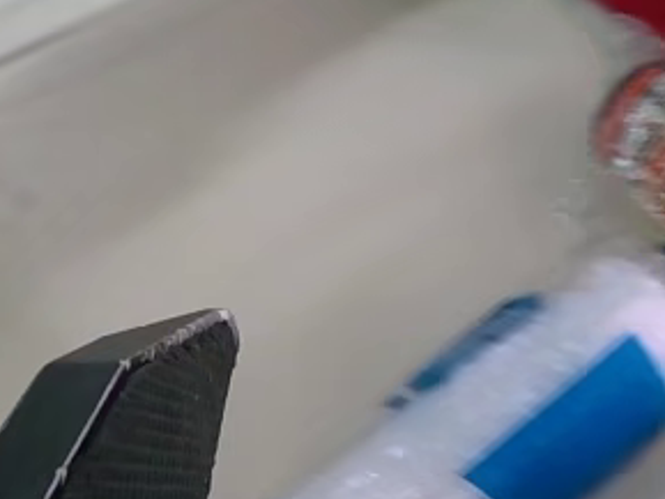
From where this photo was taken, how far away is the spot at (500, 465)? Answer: 6.6 inches
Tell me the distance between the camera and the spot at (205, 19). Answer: 11.2 inches
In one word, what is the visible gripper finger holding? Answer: Nothing
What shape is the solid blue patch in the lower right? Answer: It is roughly rectangular.
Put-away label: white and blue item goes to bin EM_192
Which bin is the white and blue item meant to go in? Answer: It should go in bin EM_192.
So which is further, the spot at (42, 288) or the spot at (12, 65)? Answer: The spot at (12, 65)
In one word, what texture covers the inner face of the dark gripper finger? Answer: Ridged
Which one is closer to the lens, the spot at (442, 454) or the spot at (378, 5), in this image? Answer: The spot at (442, 454)
